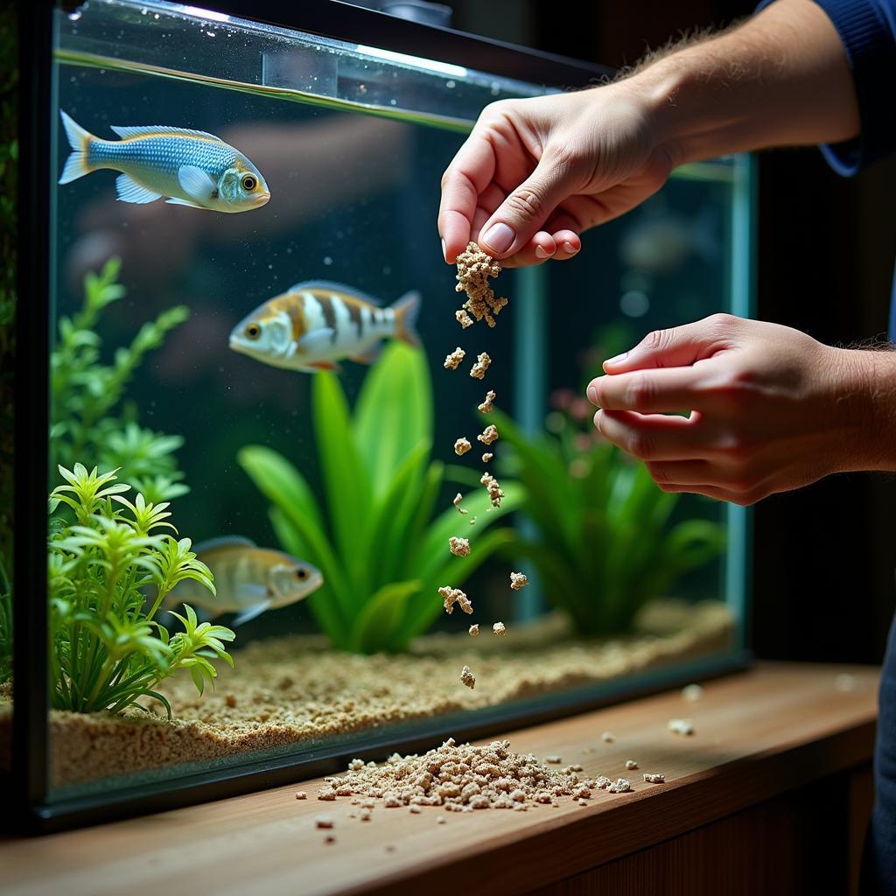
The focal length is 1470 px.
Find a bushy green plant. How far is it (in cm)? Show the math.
Position in the image: (375, 507)
Opposite edges: (386, 348), (392, 649)
Apparent size = √((392 - 386)² + (649 - 348)²) = 301 px
Real size ≈ 20.0 cm
Depth = focal length × real size / apparent size = 1470 × 20.0 / 301 = 97.7 cm
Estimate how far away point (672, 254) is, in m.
1.107
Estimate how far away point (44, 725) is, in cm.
61.8
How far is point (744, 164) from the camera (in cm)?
99.7
